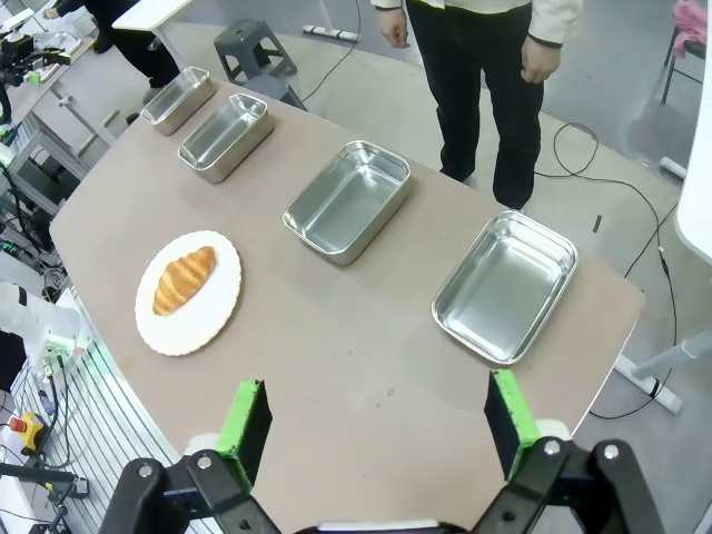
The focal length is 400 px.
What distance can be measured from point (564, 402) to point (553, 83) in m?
1.892

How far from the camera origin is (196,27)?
9.998 feet

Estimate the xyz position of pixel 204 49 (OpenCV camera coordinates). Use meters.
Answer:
(-1.242, -1.836, 2.760)

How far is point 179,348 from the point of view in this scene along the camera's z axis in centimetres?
58.9

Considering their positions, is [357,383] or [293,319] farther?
[293,319]

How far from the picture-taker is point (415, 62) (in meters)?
2.064

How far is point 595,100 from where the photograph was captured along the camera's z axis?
1639 millimetres

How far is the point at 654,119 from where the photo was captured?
4.952 ft

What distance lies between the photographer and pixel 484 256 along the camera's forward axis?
0.530 m

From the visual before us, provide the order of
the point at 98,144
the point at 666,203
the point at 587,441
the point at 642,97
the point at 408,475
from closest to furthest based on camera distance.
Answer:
the point at 408,475 → the point at 587,441 → the point at 666,203 → the point at 642,97 → the point at 98,144

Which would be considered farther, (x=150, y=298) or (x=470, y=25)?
(x=470, y=25)

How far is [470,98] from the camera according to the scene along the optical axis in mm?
1150

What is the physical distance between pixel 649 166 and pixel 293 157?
1623 millimetres

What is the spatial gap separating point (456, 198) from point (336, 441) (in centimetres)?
38.8

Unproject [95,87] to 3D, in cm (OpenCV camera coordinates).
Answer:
(-254.0, -182.2, 302.3)

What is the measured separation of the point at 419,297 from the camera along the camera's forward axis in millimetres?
541

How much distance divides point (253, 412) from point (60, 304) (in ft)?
3.794

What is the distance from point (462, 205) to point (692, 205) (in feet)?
1.308

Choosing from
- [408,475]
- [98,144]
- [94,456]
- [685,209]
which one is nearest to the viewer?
[408,475]

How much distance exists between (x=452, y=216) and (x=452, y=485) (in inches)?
14.67

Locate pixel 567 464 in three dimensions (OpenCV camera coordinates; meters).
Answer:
(0.054, 0.048, 0.085)

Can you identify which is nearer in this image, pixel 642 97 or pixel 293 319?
pixel 293 319

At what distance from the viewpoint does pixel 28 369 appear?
878 millimetres
